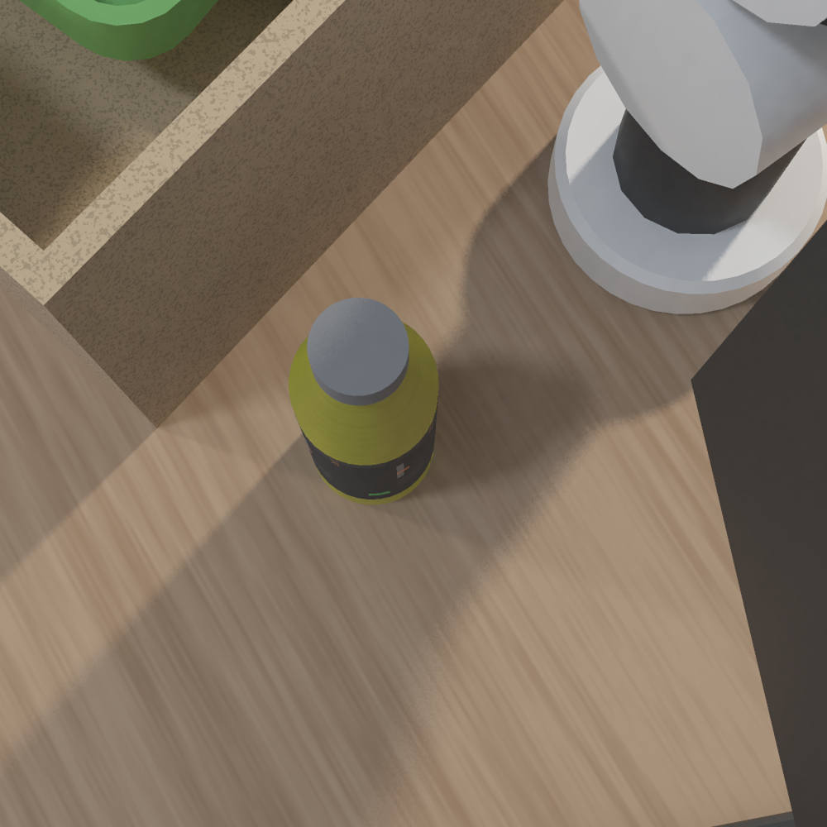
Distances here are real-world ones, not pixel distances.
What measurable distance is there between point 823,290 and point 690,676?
0.27 metres

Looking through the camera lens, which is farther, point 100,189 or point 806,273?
point 100,189

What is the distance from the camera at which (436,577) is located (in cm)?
52.8

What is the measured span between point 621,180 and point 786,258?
0.235 feet

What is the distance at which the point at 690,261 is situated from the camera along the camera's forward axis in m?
0.52

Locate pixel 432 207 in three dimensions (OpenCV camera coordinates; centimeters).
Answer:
(0.8, -8.7, 56.1)

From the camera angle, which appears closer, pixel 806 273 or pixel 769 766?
pixel 806 273

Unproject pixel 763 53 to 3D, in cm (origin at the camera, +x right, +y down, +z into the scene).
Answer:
(9.5, -9.7, 36.0)

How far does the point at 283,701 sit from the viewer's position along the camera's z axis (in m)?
0.52

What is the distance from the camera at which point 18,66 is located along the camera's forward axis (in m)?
0.57

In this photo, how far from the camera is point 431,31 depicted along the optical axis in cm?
47.3

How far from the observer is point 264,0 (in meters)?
0.58

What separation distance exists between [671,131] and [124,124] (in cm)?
25.3

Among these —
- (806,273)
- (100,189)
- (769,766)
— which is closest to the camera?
(806,273)

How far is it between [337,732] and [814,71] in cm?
29.7

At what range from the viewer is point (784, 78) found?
0.36 m

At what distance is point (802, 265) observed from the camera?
0.978 feet

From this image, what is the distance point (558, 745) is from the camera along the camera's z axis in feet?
1.69

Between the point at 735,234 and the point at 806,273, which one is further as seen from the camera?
the point at 735,234

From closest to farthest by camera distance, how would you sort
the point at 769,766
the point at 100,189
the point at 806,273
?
the point at 806,273
the point at 769,766
the point at 100,189

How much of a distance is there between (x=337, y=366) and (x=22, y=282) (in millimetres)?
92

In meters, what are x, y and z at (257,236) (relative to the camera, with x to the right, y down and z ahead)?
(-0.056, -0.063, 0.477)

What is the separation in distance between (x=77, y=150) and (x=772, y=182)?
285mm
